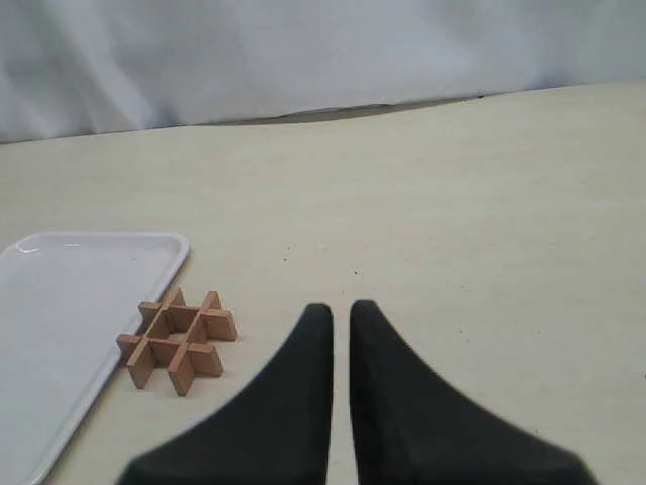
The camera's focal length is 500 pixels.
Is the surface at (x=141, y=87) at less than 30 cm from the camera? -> No
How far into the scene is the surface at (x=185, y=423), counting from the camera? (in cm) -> About 31.7 cm
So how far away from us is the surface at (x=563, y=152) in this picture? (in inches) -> About 20.9 in
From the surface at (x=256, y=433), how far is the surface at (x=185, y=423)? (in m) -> About 0.284 m
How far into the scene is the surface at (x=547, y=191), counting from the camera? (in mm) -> About 475 mm
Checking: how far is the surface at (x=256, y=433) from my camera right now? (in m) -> About 0.063 m
